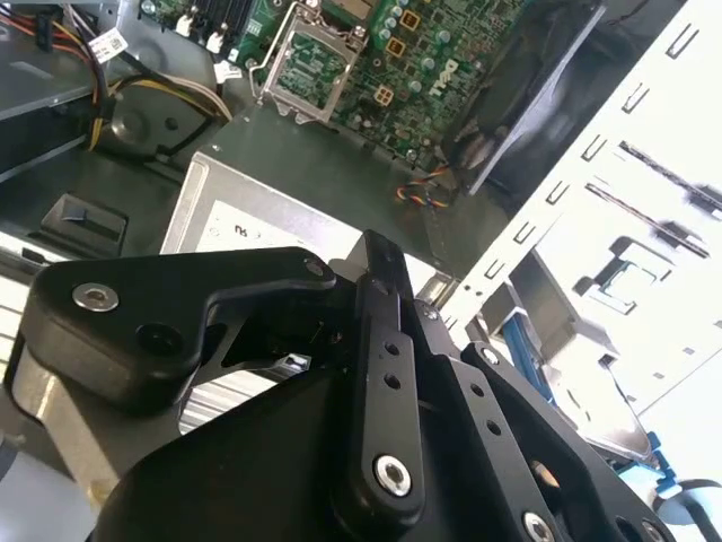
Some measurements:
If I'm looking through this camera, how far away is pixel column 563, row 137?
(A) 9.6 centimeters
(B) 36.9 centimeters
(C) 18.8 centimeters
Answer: (C) 18.8 centimeters
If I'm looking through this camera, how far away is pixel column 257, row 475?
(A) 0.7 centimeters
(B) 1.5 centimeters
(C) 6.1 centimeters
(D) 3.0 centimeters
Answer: (C) 6.1 centimeters
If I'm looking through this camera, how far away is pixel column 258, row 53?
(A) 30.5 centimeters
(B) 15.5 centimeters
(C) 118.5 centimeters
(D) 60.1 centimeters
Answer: (A) 30.5 centimeters
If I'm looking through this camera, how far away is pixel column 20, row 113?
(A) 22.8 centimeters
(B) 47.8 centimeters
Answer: (A) 22.8 centimeters
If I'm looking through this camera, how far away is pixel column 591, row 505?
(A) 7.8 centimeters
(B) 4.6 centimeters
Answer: (A) 7.8 centimeters
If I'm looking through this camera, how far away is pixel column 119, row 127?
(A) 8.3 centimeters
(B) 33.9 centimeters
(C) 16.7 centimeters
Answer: (B) 33.9 centimeters
